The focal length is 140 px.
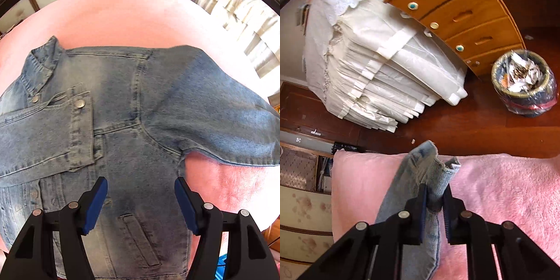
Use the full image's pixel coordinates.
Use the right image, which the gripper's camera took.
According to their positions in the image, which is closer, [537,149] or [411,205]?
[411,205]

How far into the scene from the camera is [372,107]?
1053 mm

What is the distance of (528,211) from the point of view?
8.6cm

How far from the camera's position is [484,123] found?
633mm

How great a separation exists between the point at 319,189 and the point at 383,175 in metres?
2.210

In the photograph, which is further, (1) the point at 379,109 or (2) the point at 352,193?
(1) the point at 379,109

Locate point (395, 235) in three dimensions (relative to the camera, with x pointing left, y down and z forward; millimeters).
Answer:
(13, 47, 57)

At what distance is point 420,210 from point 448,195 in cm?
2.8

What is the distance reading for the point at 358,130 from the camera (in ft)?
8.502

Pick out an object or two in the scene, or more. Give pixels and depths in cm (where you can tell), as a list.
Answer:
- lined waste bin (525, 83): 36.9 cm
- dark wooden floor (479, 128): 64.5 cm
- sleeve cuff (431, 167)
- pink blanket (525, 199): 9.5 cm

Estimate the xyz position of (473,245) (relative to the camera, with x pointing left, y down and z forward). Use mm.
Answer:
(-23, 47, 46)

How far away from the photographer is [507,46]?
1.326ft

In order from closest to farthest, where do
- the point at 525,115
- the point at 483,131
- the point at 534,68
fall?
the point at 534,68, the point at 525,115, the point at 483,131

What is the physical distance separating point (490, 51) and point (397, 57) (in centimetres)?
41.8

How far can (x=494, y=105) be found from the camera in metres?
0.608

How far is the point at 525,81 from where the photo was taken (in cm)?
36.8

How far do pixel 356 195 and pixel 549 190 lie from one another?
47.5 cm

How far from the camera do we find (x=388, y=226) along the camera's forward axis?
64 mm
